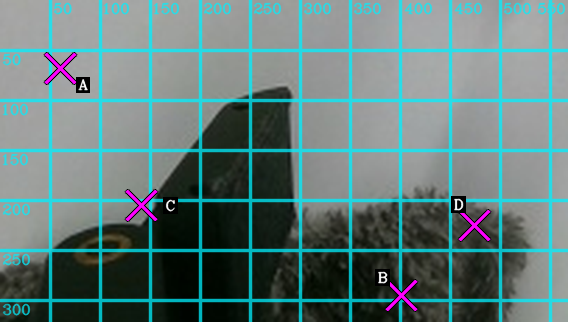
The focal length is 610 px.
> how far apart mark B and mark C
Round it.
9 cm.
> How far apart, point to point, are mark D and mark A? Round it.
13 cm.
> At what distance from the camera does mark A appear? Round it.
19 cm.
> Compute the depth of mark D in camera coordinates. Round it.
12 cm.
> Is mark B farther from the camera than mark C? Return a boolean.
False
